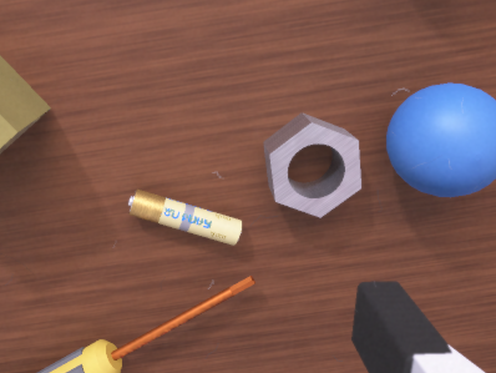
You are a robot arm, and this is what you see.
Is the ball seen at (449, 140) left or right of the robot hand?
I'm going with right.
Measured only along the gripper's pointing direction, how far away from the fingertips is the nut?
I'd say 3 in.
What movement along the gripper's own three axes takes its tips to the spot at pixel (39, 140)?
It needs 2 in to the left, 1 in up and 4 in forward.
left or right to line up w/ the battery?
That's right.
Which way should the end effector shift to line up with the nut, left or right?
The nut? right.
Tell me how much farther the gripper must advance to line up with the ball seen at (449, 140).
Looks like 2 in.
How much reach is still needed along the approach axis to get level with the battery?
Roughly 3 in.
